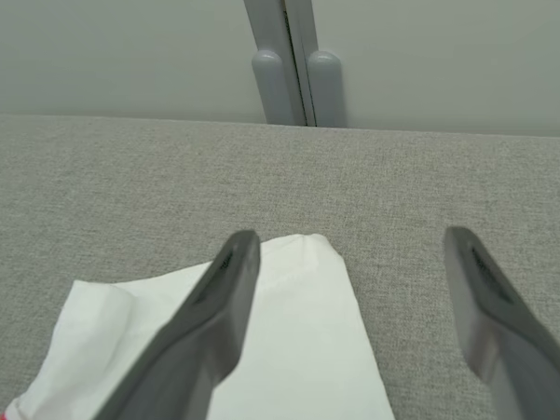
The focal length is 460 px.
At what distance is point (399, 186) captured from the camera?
253 mm

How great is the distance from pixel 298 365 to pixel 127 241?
0.386 feet

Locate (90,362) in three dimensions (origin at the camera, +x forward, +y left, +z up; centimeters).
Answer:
(20.4, 7.9, -6.5)

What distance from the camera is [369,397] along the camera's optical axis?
178 millimetres

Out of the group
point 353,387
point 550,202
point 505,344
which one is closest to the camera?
point 505,344

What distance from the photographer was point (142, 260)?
24.2 centimetres

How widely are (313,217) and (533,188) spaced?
0.123 metres

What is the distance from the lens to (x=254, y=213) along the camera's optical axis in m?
0.253

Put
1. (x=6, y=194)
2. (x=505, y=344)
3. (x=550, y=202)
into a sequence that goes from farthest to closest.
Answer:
(x=6, y=194)
(x=550, y=202)
(x=505, y=344)

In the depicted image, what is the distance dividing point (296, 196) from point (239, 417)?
0.394 feet

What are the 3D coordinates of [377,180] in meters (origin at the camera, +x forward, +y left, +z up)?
(0.259, -0.057, 0.017)

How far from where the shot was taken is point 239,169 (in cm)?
28.2

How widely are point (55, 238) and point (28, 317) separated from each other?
47 millimetres

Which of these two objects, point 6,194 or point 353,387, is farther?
point 6,194

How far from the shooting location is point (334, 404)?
17.9cm

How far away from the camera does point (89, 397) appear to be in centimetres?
20.0

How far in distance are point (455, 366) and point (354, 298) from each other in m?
0.051

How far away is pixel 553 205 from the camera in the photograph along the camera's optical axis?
0.228 meters

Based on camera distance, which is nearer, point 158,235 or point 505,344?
point 505,344

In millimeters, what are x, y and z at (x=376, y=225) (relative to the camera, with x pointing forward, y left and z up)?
(236, -51, -8)

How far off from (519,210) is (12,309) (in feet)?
0.855

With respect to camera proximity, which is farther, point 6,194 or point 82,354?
point 6,194

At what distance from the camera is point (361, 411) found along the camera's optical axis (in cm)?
17.6
